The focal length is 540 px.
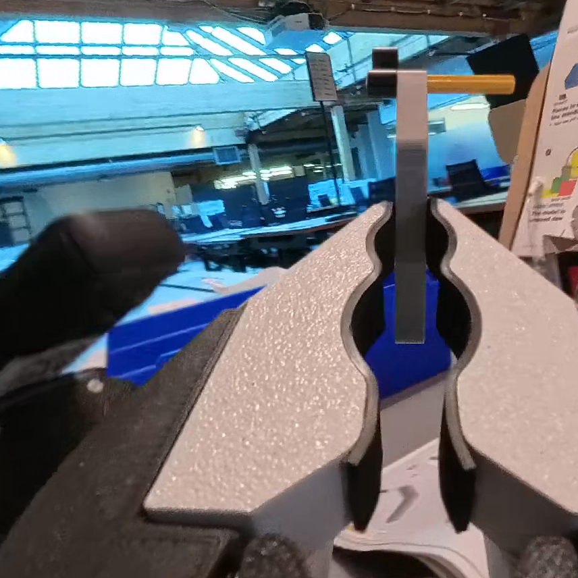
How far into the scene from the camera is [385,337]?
493 mm

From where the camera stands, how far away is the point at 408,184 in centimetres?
12.8

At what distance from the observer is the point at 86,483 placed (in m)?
0.07

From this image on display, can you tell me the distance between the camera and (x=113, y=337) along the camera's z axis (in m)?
0.61

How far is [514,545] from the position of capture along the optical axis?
0.224ft
